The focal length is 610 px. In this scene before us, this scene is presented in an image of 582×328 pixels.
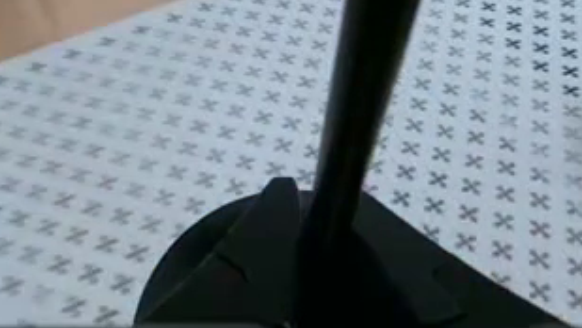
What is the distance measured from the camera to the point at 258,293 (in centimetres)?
6.7

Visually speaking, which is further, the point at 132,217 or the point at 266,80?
the point at 266,80

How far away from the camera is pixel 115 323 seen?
186mm

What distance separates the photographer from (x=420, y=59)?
256 millimetres

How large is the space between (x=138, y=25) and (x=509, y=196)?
168 mm

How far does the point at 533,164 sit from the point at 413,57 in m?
0.065

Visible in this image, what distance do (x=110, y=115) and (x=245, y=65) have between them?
0.060 meters

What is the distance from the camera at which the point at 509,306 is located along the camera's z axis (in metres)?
0.065

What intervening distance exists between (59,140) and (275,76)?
0.089 metres

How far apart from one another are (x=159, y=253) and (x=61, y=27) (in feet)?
1.085

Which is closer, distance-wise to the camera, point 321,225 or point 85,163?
point 321,225

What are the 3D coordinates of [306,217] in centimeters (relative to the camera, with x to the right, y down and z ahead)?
(0.2, 0.7, 8.9)

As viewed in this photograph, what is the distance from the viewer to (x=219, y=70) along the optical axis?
0.251 metres

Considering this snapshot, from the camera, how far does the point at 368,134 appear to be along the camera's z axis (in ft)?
0.222

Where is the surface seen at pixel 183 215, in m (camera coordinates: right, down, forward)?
(-0.037, 0.017, 0.209)

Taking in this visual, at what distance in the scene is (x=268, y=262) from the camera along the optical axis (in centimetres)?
7.4

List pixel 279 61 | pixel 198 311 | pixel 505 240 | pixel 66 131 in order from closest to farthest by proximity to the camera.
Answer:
pixel 198 311
pixel 505 240
pixel 66 131
pixel 279 61

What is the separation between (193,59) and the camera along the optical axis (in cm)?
25.4

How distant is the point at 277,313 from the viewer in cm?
6.3

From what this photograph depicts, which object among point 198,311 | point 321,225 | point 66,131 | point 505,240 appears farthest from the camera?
point 66,131

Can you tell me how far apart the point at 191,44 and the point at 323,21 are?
60mm

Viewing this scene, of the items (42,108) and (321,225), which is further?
(42,108)

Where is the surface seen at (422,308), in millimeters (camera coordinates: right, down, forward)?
(13, 14, 65)
